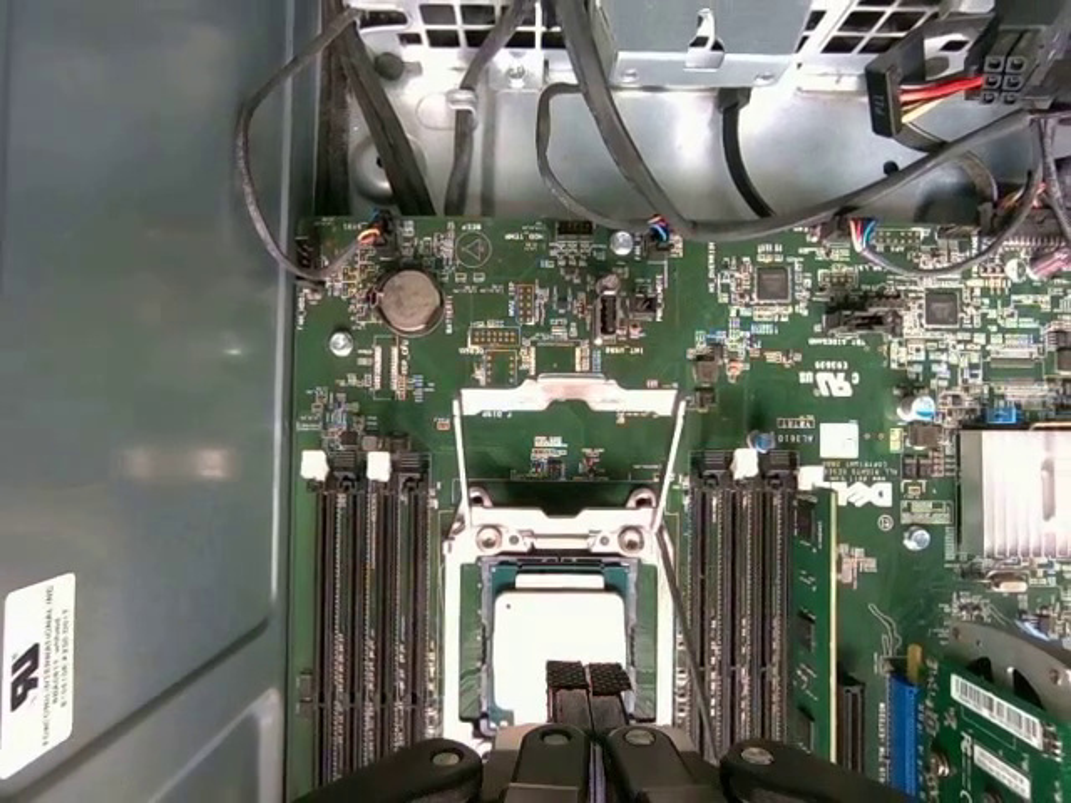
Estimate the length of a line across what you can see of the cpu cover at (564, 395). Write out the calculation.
Real span ~ 7.1 cm
Edge pixels: (461, 395), (675, 397)
Span in pixels = sqrt((675 - 461)**2 + (397 - 395)**2) = 214 px
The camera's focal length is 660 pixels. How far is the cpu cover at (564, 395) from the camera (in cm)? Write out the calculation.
Depth = focal length * real span / span in pixels = 660 * 7.1 / 214 = 21.9 cm
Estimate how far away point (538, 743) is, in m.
0.105
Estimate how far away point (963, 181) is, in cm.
24.0
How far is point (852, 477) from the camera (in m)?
0.222
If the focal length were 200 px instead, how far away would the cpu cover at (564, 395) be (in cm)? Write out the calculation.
Depth = focal length * real span / span in pixels = 200 * 7.1 / 214 = 6.6 cm
